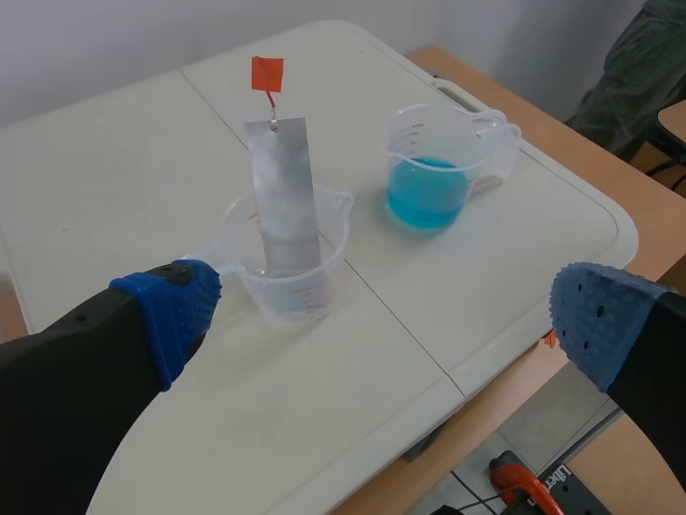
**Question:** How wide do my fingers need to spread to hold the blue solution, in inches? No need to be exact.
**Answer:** 3 inches

